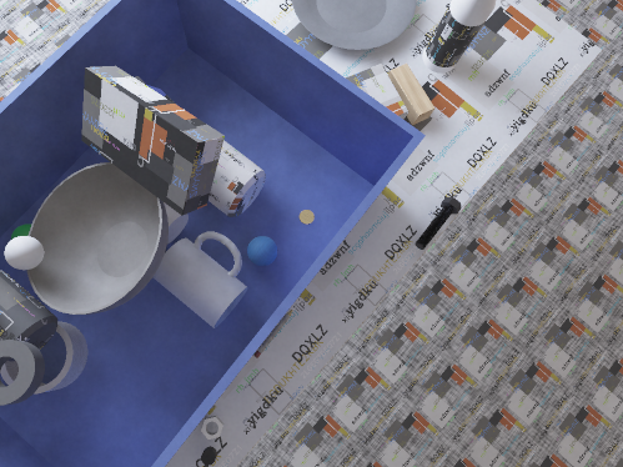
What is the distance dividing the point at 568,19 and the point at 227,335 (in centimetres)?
167.5

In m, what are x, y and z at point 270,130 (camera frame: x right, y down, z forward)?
(-0.066, -0.161, 0.677)

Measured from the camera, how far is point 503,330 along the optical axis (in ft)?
4.248

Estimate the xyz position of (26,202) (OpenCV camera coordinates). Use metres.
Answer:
(-0.411, -0.044, 0.593)

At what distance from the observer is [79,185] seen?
0.531 m

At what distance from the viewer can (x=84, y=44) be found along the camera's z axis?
50.8 cm

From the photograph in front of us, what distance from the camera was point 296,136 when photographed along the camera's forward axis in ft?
2.229

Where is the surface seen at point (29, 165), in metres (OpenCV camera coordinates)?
(-0.378, -0.091, 0.552)

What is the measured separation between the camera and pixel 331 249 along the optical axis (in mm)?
467

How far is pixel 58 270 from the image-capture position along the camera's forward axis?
519 millimetres

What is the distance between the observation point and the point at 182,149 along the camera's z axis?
42.4 centimetres

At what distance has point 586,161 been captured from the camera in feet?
4.805

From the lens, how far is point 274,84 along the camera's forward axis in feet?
2.027
